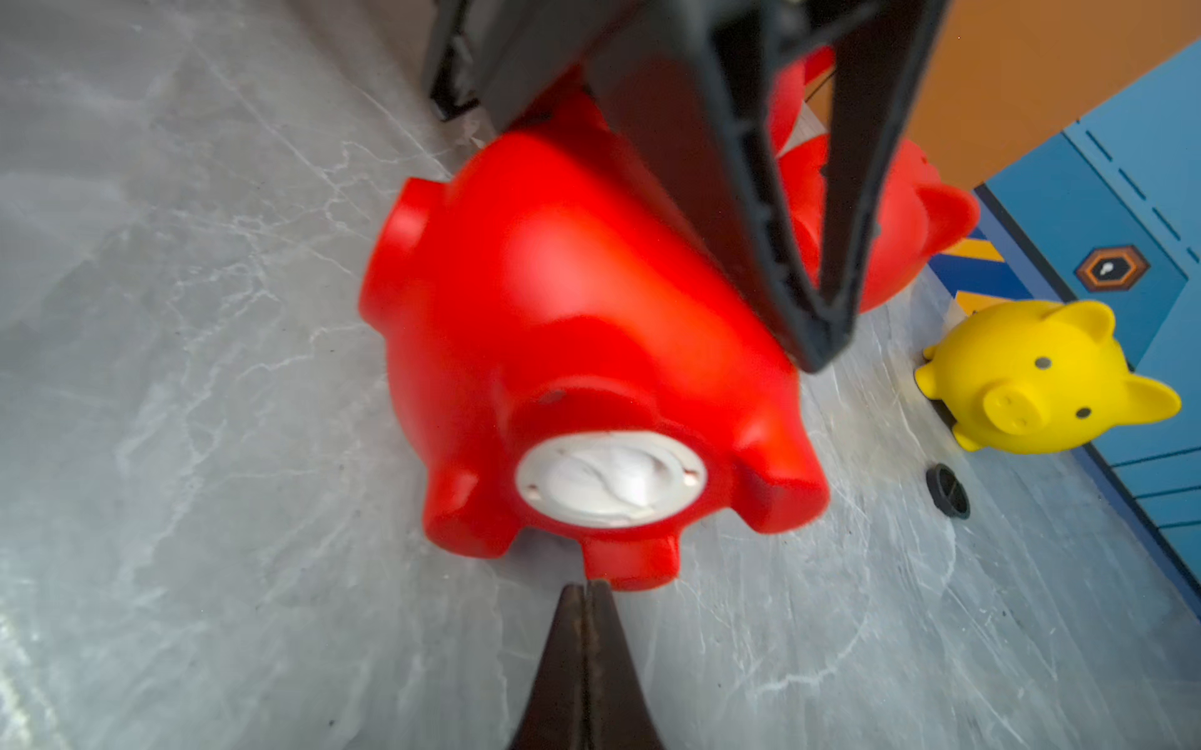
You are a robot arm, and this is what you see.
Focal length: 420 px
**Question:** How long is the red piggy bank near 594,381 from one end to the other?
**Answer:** 111 millimetres

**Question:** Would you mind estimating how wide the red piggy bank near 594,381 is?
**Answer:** 79 millimetres

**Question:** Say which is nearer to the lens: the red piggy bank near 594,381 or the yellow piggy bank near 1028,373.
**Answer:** The red piggy bank

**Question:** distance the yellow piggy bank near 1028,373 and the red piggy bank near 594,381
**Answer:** 359 millimetres

